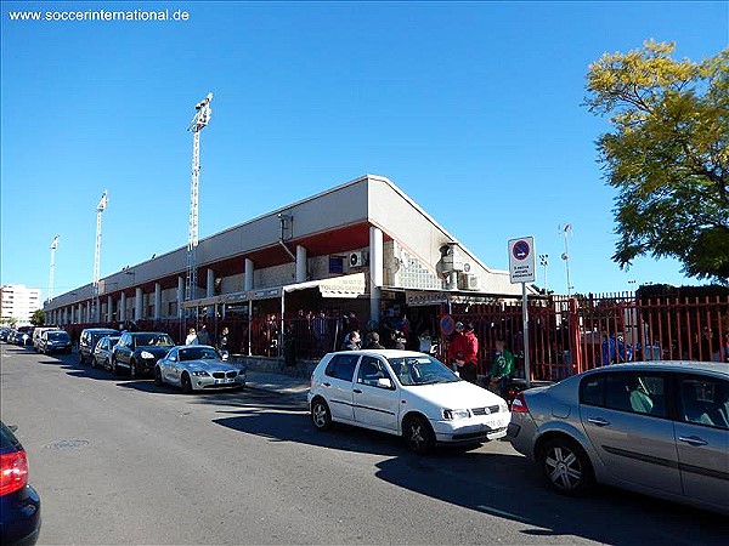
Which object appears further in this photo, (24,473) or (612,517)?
(612,517)

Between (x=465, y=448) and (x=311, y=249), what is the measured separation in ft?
56.8

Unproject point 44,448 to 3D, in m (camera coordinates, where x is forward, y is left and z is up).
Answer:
(8.67, 4.89, -2.68)

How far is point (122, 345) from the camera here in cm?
2166

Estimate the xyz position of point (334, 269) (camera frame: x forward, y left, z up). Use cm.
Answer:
(2295, 120, 12)

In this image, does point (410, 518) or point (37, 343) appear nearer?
point (410, 518)

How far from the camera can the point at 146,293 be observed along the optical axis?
5112 centimetres

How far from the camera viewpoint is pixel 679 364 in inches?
228

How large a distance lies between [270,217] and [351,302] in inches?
238

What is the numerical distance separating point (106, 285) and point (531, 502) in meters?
60.1

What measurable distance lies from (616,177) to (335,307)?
12129 millimetres

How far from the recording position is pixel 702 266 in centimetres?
2072

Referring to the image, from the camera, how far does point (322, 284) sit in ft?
63.2

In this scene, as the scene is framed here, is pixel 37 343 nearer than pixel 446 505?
No

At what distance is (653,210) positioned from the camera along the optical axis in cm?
2070

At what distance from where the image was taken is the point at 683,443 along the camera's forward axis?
5234 millimetres

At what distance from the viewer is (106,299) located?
6256 centimetres

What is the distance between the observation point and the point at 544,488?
6.48m

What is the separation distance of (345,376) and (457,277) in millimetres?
13889

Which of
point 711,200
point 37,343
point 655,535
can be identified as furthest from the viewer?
point 37,343

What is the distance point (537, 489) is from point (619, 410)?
134 cm

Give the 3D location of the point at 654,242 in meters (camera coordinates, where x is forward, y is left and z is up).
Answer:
(21.44, -10.93, 1.17)

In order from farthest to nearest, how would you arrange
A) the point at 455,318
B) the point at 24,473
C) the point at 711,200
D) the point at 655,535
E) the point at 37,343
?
the point at 37,343
the point at 711,200
the point at 455,318
the point at 655,535
the point at 24,473
